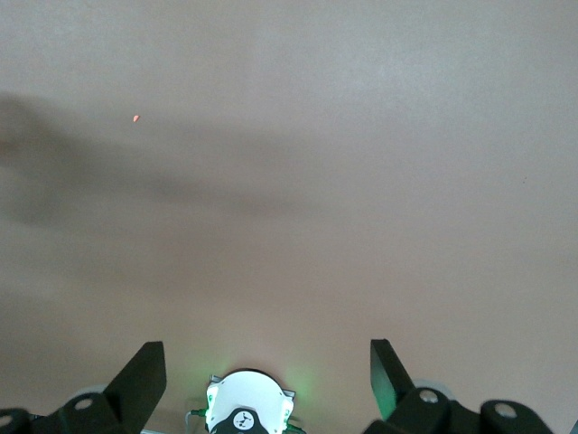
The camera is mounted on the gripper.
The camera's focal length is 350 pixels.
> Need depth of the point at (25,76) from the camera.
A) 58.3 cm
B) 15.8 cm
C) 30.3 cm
A) 58.3 cm
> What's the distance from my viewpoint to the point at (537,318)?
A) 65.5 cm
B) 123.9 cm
A) 65.5 cm
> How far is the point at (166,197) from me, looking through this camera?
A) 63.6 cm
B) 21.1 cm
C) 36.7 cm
A) 63.6 cm
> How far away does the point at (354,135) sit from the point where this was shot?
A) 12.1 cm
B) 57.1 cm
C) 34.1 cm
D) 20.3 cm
B) 57.1 cm
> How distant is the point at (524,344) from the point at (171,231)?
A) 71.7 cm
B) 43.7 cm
A) 71.7 cm
